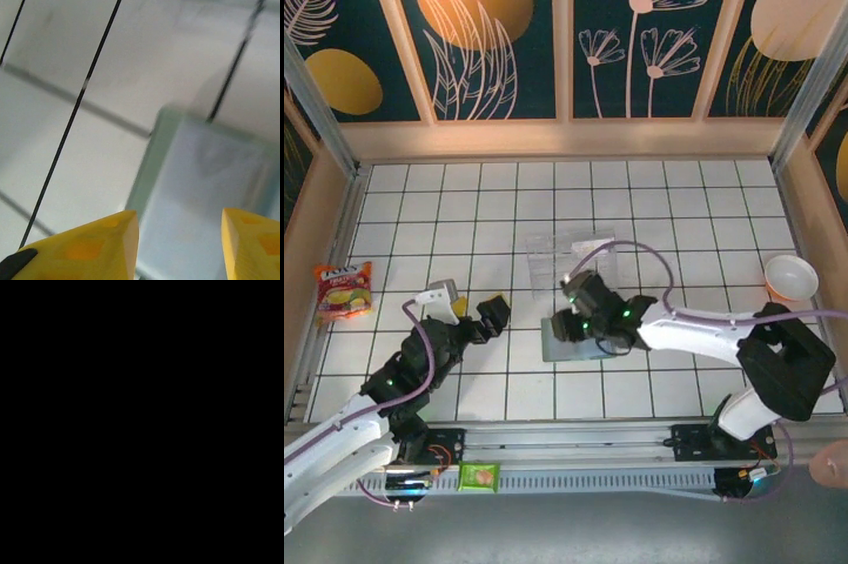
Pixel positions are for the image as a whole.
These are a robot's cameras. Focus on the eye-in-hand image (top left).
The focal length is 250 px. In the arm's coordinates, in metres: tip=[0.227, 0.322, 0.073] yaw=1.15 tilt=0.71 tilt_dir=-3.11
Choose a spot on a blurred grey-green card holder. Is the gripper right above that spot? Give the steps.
Blurred grey-green card holder: pixel (224, 185)
Going straight down, the gripper lands at: (210, 204)
Offset right in the picture ≈ 0.009 m
Offset up in the picture ≈ 0.010 m
Picture right, in the arm's axes = (cos(yaw), sin(yaw)) = (cos(1.15), sin(1.15)) = (0.408, 0.913)
Picture up, in the arm's axes = (-sin(yaw), cos(yaw)) = (-0.913, 0.408)
Move = offset right × picture right + offset up × picture up = 0.009 × (0.408, 0.913) + 0.010 × (-0.913, 0.408) = (-0.005, 0.012) m
Target = tip + move = (0.227, 0.322) + (-0.005, 0.012) = (0.222, 0.334) m
Distance to move = √((-0.005)² + 0.012²) = 0.013 m
Lined up (within 0.02 m)? 0.013 < 0.02, so yes
